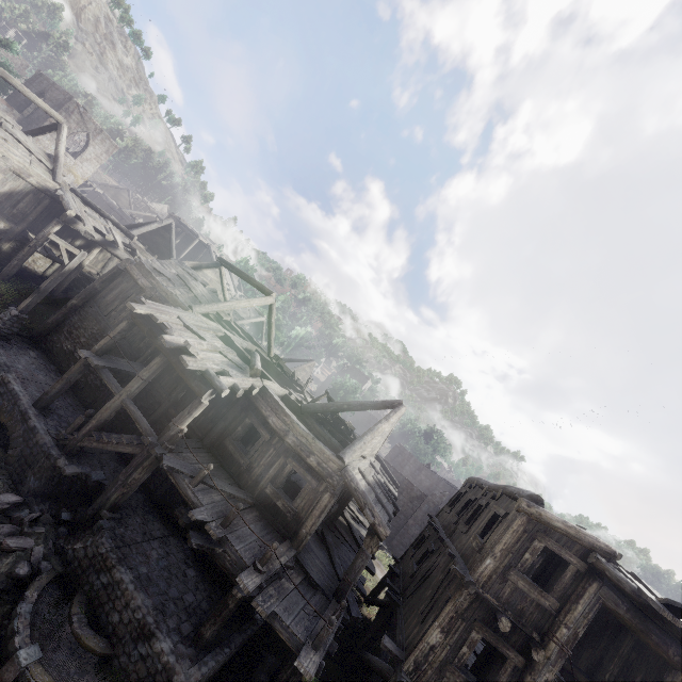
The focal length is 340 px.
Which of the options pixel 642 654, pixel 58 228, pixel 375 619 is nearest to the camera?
pixel 642 654

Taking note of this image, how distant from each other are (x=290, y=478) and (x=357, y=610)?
6345mm

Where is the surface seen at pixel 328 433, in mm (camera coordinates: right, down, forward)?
(-535, 4021, 14875)

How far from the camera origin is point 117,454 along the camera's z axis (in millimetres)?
13227

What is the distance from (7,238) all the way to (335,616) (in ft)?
79.9

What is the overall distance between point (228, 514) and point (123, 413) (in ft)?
24.1

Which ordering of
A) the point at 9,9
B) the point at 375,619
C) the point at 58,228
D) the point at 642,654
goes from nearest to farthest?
the point at 642,654 < the point at 375,619 < the point at 58,228 < the point at 9,9

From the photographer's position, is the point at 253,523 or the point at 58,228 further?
the point at 58,228

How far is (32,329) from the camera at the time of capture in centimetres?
1769

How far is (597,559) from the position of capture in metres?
8.65

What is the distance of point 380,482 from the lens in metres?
15.5

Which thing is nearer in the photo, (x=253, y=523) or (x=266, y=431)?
(x=253, y=523)

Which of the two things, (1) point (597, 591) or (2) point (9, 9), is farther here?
(2) point (9, 9)

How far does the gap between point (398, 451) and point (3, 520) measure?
1779 inches

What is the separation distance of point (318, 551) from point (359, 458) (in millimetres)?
4012

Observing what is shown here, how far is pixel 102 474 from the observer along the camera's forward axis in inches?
457

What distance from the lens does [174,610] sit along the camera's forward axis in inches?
364

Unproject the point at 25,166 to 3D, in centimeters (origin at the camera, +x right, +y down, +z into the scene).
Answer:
(-1656, -913, 1788)

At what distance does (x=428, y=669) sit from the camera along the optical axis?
28.5 feet

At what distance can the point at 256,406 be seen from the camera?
12914mm

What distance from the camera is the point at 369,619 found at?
628 inches

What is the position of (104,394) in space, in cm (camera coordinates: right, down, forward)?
(-987, 225, 1426)

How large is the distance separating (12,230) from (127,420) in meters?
14.2
